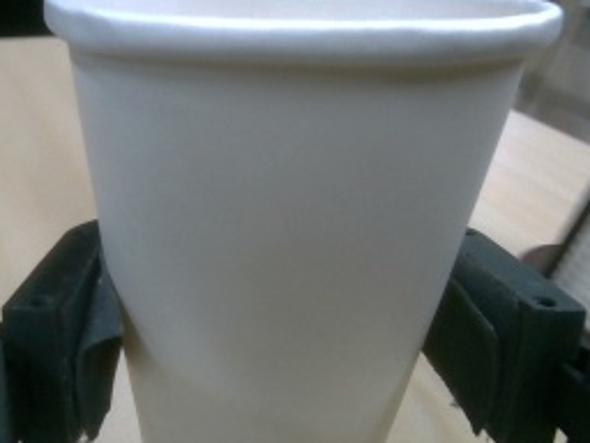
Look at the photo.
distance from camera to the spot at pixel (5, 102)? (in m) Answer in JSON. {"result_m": 0.333}
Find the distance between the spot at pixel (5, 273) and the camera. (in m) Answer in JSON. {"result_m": 0.207}
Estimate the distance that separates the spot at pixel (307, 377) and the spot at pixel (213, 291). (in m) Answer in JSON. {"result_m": 0.019}
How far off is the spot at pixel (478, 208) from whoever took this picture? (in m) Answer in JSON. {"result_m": 0.342}
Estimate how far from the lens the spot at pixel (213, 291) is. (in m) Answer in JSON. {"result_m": 0.061}
